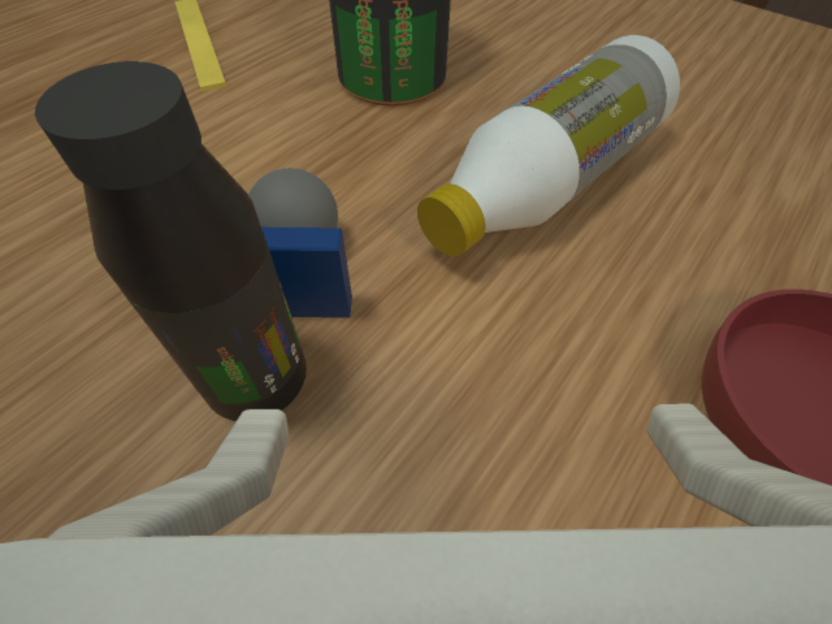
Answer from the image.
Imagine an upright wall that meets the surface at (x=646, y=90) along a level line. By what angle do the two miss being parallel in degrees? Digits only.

44

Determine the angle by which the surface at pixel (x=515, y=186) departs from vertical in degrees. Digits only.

38

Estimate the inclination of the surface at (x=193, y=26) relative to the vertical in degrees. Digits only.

90

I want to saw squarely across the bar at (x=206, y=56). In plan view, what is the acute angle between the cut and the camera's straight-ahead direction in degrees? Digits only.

67

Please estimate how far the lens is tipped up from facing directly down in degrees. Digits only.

36

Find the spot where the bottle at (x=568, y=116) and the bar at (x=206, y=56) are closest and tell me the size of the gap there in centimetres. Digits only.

18.8

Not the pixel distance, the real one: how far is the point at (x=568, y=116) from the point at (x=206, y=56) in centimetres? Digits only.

26.8

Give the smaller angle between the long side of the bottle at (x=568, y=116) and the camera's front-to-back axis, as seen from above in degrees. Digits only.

44

